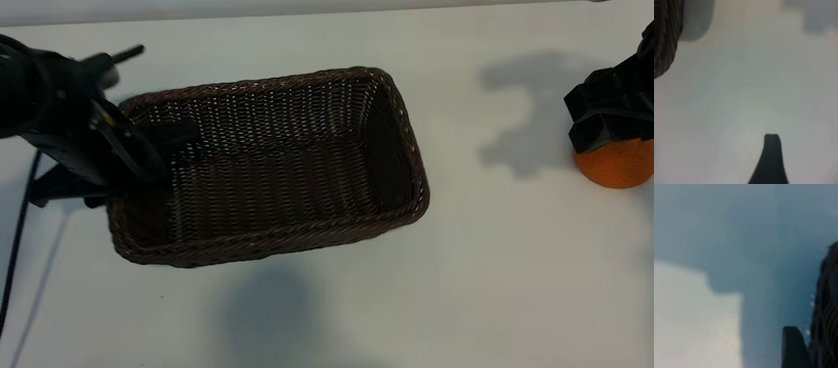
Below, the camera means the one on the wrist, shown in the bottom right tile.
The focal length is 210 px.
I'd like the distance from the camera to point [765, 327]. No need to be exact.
6 in
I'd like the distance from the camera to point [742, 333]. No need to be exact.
6 in
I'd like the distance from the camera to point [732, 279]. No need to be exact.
6 in
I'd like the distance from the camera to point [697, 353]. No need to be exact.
6 in
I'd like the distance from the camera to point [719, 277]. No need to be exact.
6 in
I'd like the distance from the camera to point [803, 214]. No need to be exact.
6 in
